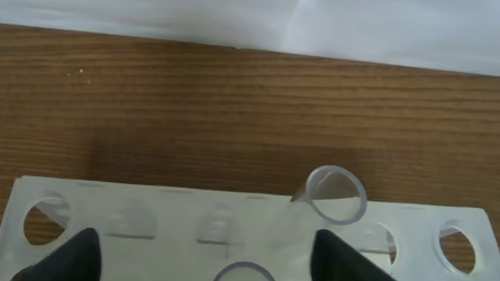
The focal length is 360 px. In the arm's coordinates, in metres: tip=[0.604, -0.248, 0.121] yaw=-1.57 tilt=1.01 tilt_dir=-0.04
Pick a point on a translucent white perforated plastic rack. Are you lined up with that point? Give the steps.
Translucent white perforated plastic rack: pixel (133, 220)
Going straight down, the gripper lands at: (198, 271)
Gap right in the image ≈ -0.025 m
Gap up in the image ≈ 0.016 m
Image right, in the arm's axes = (cos(yaw), sin(yaw)) = (cos(-1.57), sin(-1.57)) = (0.001, -1.000)
Image up, in the arm's axes = (-sin(yaw), cos(yaw)) = (1.000, 0.001)
Move = gap right × image right + gap up × image up = -0.025 × (0.001, -1.000) + 0.016 × (1.000, 0.001) = (0.016, 0.025) m
New position = tip + move = (0.604, -0.248) + (0.016, 0.025) = (0.620, -0.223) m
Length of the move = √(0.016² + 0.025²) = 0.030 m
Lined up (within 0.02 m)? 0.030 ≥ 0.02, so no
